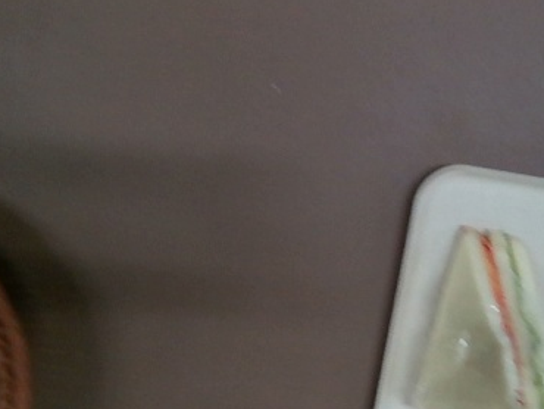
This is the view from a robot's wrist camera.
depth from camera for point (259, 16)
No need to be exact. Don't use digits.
forty-one centimetres
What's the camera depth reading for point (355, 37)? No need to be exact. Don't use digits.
forty-one centimetres
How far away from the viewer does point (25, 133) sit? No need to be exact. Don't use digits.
forty-two centimetres
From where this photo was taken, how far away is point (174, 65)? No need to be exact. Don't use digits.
forty-two centimetres
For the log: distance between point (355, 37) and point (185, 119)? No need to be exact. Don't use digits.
fourteen centimetres
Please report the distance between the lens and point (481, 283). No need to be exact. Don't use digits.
forty-two centimetres
